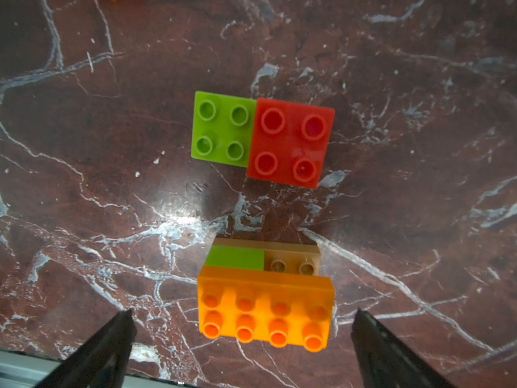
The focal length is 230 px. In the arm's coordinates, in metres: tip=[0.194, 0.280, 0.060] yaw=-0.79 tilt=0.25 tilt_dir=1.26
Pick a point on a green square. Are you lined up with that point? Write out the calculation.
Green square: pixel (223, 130)
Where the gripper would land: (244, 308)
Error right in the picture ≈ -0.015 m
Error up in the picture ≈ 0.073 m
Picture right, in the arm's axes = (cos(yaw), sin(yaw)) = (cos(-0.79), sin(-0.79)) = (0.704, -0.710)
Picture up, in the arm's axes = (-sin(yaw), cos(yaw)) = (0.710, 0.704)
Move = error right × picture right + error up × picture up = -0.015 × (0.704, -0.710) + 0.073 × (0.710, 0.704) = (0.041, 0.062) m
Target = tip + move = (0.194, 0.280) + (0.041, 0.062) = (0.235, 0.342) m
Length of the move = √(0.041² + 0.062²) = 0.074 m
Lined up (within 0.02 m)? 0.074 ≥ 0.02, so no
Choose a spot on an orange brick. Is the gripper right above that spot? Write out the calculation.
Orange brick: pixel (265, 310)
Where the gripper would land: (244, 308)
Error right in the picture ≈ 0.009 m
Error up in the picture ≈ -0.001 m
Picture right, in the arm's axes = (cos(yaw), sin(yaw)) = (cos(-0.79), sin(-0.79)) = (0.704, -0.710)
Picture up, in the arm's axes = (-sin(yaw), cos(yaw)) = (0.710, 0.704)
Move = error right × picture right + error up × picture up = 0.009 × (0.704, -0.710) + (-0.001) × (0.710, 0.704) = (0.006, -0.007) m
Target = tip + move = (0.194, 0.280) + (0.006, -0.007) = (0.200, 0.273) m
Length of the move = √(0.006² + (-0.007)²) = 0.009 m
Lined up (within 0.02 m)? 0.009 < 0.02, so yes
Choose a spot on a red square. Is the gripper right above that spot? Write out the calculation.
Red square: pixel (290, 142)
Where the gripper would land: (244, 308)
Error right in the picture ≈ 0.017 m
Error up in the picture ≈ 0.069 m
Picture right, in the arm's axes = (cos(yaw), sin(yaw)) = (cos(-0.79), sin(-0.79)) = (0.704, -0.710)
Picture up, in the arm's axes = (-sin(yaw), cos(yaw)) = (0.710, 0.704)
Move = error right × picture right + error up × picture up = 0.017 × (0.704, -0.710) + 0.069 × (0.710, 0.704) = (0.061, 0.037) m
Target = tip + move = (0.194, 0.280) + (0.061, 0.037) = (0.255, 0.317) m
Length of the move = √(0.061² + 0.037²) = 0.071 m
Lined up (within 0.02 m)? 0.071 ≥ 0.02, so no
